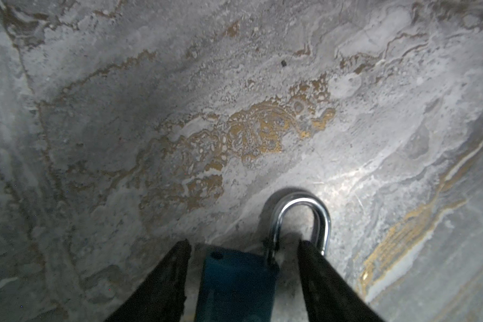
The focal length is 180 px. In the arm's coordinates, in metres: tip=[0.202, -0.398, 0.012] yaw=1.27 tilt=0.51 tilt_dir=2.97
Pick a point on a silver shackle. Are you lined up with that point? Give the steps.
Silver shackle: at (301, 197)
Spot straight below the gripper: (242, 256)
Gap right in the image ≈ 0.031 m
Gap up in the image ≈ 0.028 m
Image right, in the arm's axes = (cos(yaw), sin(yaw)) = (cos(1.27), sin(1.27)) = (0.296, 0.955)
Image up, in the arm's axes = (-sin(yaw), cos(yaw)) = (-0.955, 0.296)
Move = gap right × image right + gap up × image up = 0.031 × (0.296, 0.955) + 0.028 × (-0.955, 0.296) = (-0.018, 0.038) m
Target = tip + move = (0.202, -0.398) + (-0.018, 0.038) = (0.184, -0.360) m
Length of the move = √((-0.018)² + 0.038²) = 0.042 m
Lined up (within 0.02 m)? 0.042 ≥ 0.02, so no
